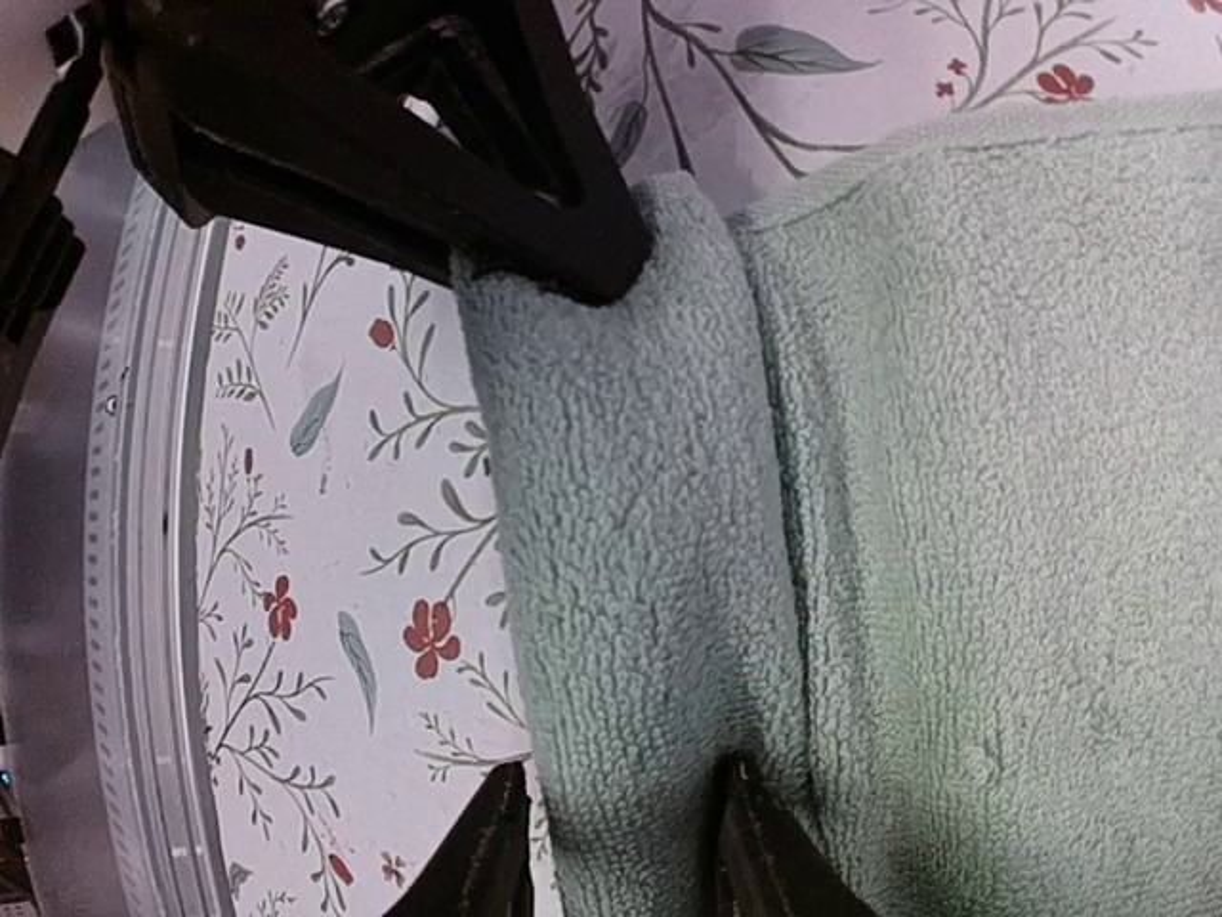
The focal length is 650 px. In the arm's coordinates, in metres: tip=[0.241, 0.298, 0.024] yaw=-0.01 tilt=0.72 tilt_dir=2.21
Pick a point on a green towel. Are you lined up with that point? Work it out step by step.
Green towel: pixel (860, 497)
Spot straight below the gripper: (622, 787)
Error right in the picture ≈ 0.035 m
Error up in the picture ≈ 0.044 m
Picture right, in the arm's axes = (cos(yaw), sin(yaw)) = (cos(-0.01), sin(-0.01)) = (1.000, -0.010)
Picture up, in the arm's axes = (-sin(yaw), cos(yaw)) = (0.010, 1.000)
Move = error right × picture right + error up × picture up = 0.035 × (1.000, -0.010) + 0.044 × (0.010, 1.000) = (0.035, 0.044) m
New position = tip + move = (0.241, 0.298) + (0.035, 0.044) = (0.276, 0.342) m
Length of the move = √(0.035² + 0.044²) = 0.056 m
Lined up (within 0.02 m)? 0.056 ≥ 0.02, so no
